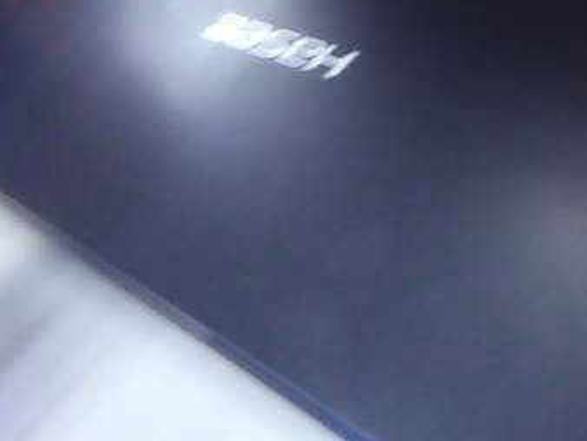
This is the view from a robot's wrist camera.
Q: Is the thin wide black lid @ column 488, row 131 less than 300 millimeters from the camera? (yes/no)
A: yes
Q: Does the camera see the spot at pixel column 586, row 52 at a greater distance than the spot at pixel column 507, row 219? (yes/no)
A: yes
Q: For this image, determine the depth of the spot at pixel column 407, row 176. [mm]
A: around 175 millimeters
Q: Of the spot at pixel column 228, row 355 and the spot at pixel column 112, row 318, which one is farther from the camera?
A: the spot at pixel column 112, row 318
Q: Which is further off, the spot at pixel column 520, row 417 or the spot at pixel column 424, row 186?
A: the spot at pixel column 424, row 186
